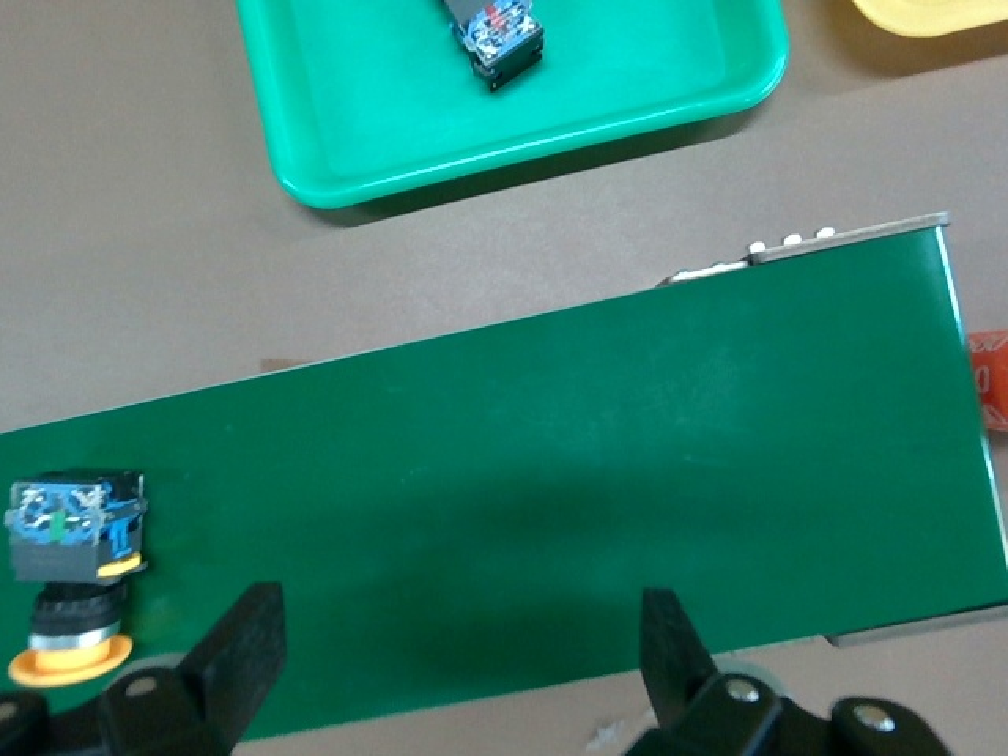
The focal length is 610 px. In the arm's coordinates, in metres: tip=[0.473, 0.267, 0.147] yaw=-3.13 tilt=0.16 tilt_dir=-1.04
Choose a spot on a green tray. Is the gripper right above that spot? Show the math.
Green tray: at (375, 109)
Going straight down, the gripper lands at: (495, 533)
Offset right in the picture ≈ -0.068 m
Offset up in the picture ≈ 0.206 m
Picture right, in the arm's axes = (cos(yaw), sin(yaw)) = (cos(-3.13), sin(-3.13)) = (-1.000, -0.012)
Picture up, in the arm's axes = (-sin(yaw), cos(yaw)) = (0.012, -1.000)
Move = offset right × picture right + offset up × picture up = -0.068 × (-1.000, -0.012) + 0.206 × (0.012, -1.000) = (0.070, -0.205) m
Target = tip + move = (0.473, 0.267) + (0.070, -0.205) = (0.543, 0.062) m
Distance to move = √(0.070² + (-0.205)²) = 0.217 m
Lined up (within 0.02 m)? 0.217 ≥ 0.02, so no
